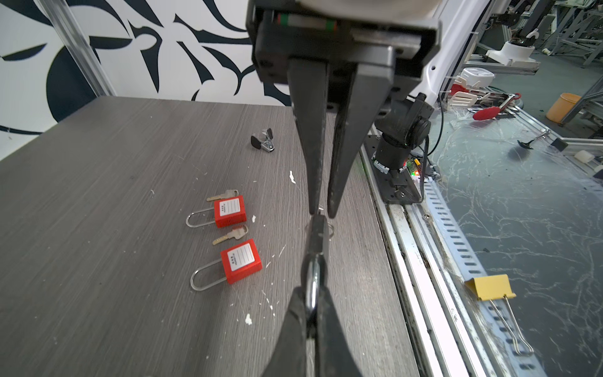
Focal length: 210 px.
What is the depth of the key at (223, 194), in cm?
35.9
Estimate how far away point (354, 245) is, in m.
0.328
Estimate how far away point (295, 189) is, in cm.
40.0
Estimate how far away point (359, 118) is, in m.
0.107
